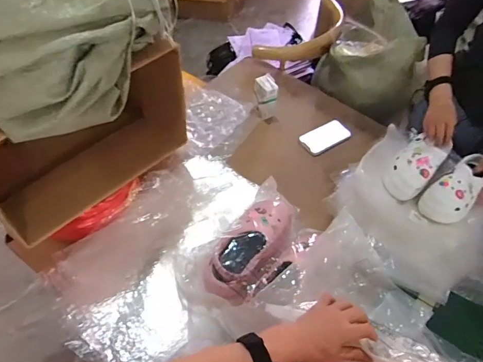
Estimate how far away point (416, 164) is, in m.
0.911
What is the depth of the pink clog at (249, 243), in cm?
77.2
